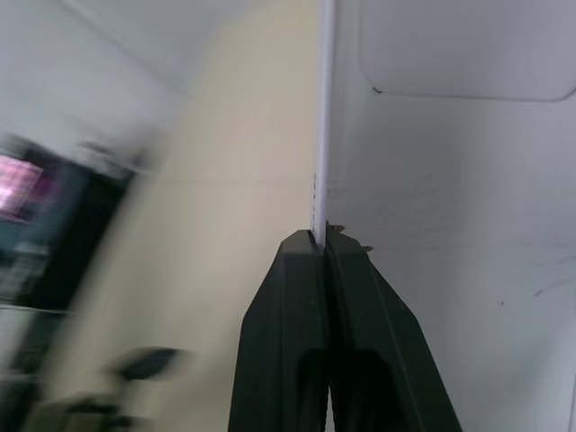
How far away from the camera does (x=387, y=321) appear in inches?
2.48

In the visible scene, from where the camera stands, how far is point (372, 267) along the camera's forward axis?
0.236ft

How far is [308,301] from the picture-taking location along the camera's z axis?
66 millimetres
